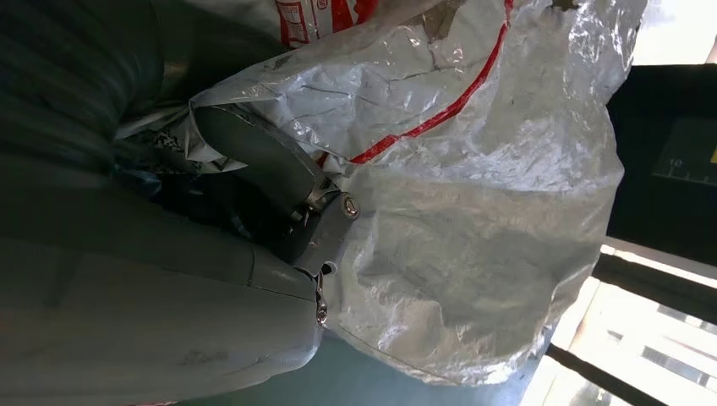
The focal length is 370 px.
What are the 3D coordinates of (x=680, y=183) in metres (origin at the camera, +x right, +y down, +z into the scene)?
(0.207, -0.015, 0.231)

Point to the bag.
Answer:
(483, 220)

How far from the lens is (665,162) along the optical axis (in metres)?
0.239

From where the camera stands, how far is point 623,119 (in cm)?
26.2

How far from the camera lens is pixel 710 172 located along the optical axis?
0.730 ft

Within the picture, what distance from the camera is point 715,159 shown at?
22.2 cm

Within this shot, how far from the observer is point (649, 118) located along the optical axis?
251 mm

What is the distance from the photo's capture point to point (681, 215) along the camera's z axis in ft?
0.748

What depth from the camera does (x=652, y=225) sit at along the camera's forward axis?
9.32 inches

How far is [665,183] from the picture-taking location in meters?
0.237

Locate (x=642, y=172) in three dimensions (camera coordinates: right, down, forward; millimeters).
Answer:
(195, -24, 247)
